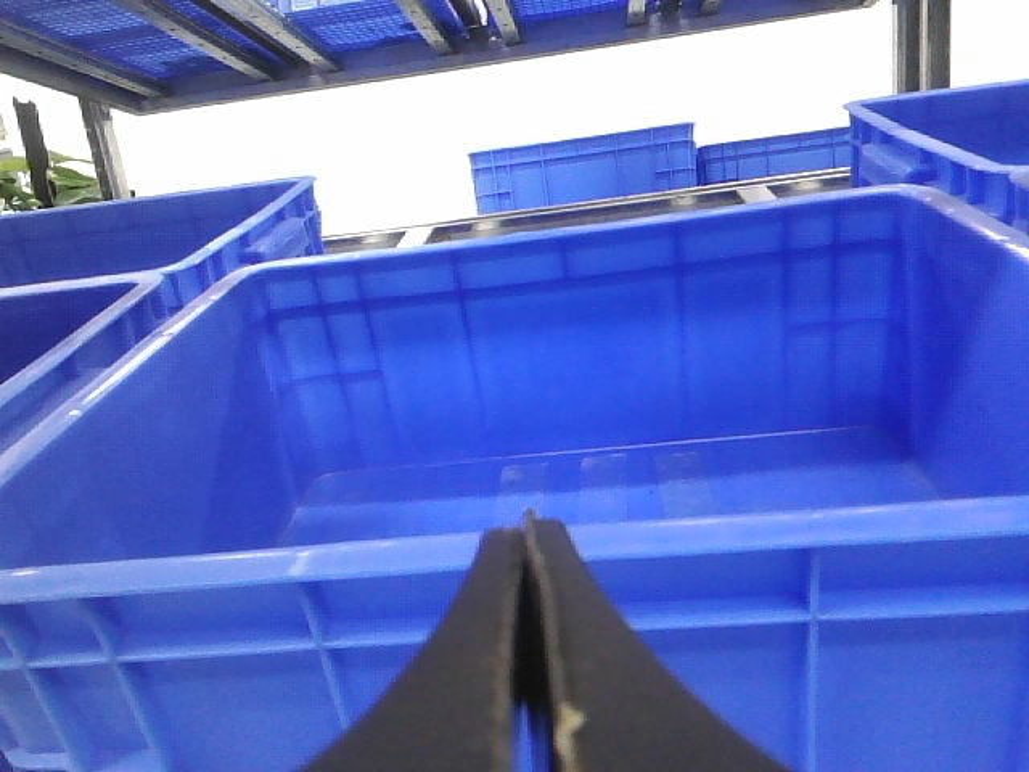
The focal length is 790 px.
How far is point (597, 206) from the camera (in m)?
1.17
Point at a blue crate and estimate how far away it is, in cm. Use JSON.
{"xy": [648, 160], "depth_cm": 152.0}
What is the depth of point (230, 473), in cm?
45.8
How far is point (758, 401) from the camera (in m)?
0.53
